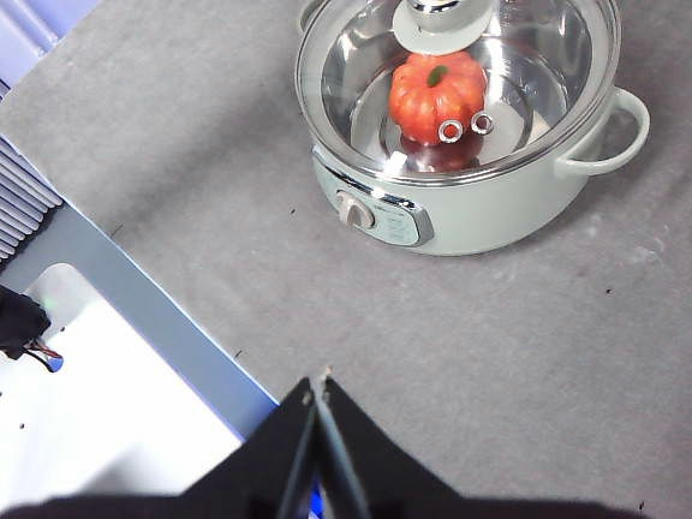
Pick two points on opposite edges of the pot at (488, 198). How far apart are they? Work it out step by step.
Real span ≈ 24.1 cm
Edge pixels: (309, 128), (650, 128)
Span in pixels = 650 - 309 = 341 px
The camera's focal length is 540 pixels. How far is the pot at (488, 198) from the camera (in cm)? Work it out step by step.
Distance from the camera = focal length * real span / span in pixels = 540 * 24.1 / 341 = 38.2 cm
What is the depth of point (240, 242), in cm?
56.5
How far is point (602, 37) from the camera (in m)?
0.39
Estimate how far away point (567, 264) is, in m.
0.47
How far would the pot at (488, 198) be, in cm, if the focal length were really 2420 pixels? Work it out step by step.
Distance from the camera = focal length * real span / span in pixels = 2420 * 24.1 / 341 = 171.0 cm
